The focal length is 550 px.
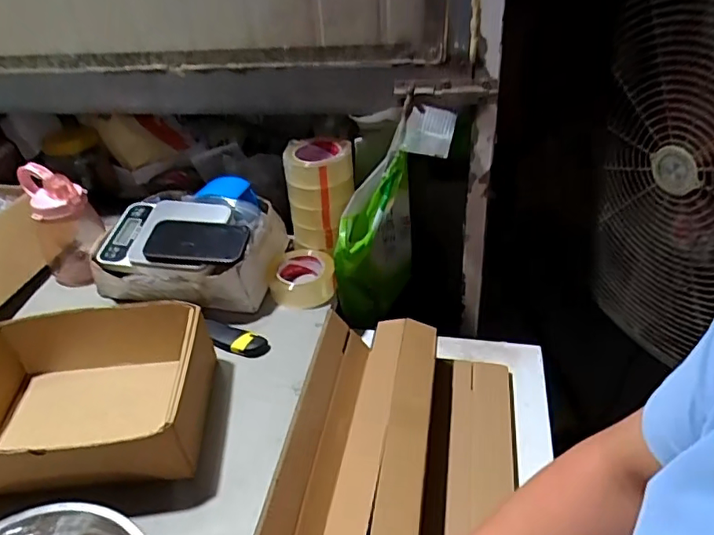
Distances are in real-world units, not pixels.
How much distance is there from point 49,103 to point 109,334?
1.910ft

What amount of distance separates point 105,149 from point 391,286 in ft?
2.726

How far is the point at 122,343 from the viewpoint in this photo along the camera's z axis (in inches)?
31.31

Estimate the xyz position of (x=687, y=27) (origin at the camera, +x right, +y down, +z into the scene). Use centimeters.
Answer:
(41.1, -30.1, 71.8)

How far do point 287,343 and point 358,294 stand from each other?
22.5cm

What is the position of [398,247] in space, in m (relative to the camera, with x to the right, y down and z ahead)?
(0.076, -0.037, 1.039)

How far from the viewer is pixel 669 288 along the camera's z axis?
868mm

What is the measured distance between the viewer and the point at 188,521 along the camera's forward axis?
600mm

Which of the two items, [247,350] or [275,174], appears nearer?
[247,350]

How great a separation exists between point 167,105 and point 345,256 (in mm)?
463

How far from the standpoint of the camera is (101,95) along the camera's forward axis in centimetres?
102.0

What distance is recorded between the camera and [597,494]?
408 mm

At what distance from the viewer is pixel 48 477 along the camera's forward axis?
1.982ft

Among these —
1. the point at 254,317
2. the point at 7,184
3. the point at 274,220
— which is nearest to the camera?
the point at 254,317

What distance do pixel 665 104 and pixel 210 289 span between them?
68.1 centimetres

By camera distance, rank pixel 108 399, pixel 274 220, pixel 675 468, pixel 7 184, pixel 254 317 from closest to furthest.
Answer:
pixel 675 468, pixel 108 399, pixel 254 317, pixel 274 220, pixel 7 184

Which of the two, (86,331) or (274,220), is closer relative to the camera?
(86,331)

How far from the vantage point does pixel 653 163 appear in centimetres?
79.2

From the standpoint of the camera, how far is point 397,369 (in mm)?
804

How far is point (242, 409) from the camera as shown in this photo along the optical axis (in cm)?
73.9

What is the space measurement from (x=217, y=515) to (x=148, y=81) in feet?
2.471

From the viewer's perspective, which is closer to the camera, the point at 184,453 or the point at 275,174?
the point at 184,453

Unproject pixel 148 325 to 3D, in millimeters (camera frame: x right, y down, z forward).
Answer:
(-301, 84, 782)
